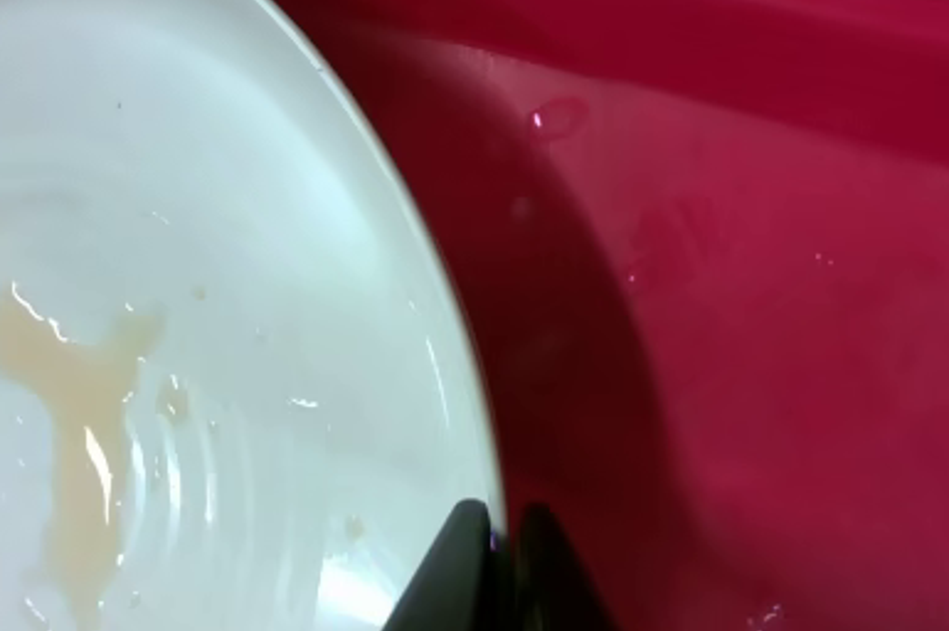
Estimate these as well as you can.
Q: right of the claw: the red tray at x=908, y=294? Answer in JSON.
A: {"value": true}
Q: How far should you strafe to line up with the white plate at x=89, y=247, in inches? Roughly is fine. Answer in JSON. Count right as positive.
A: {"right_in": -3}
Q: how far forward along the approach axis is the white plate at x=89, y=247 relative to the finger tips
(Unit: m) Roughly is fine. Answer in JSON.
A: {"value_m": 0.05}
